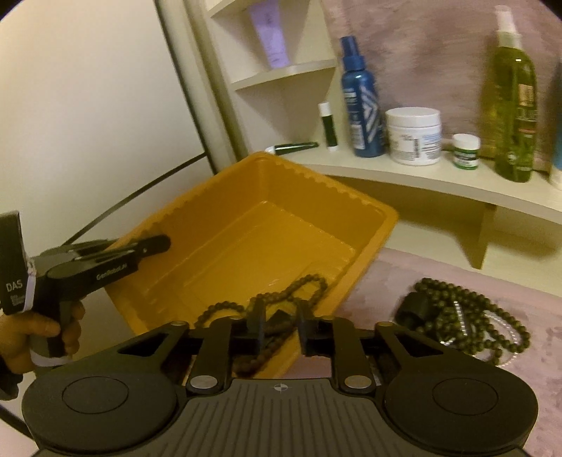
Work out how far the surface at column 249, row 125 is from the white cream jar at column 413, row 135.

23.8cm

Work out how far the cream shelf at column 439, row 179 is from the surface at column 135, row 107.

52.4cm

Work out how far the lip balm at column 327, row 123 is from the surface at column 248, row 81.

12.1cm

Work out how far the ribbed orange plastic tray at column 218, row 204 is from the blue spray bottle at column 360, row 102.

21.2cm

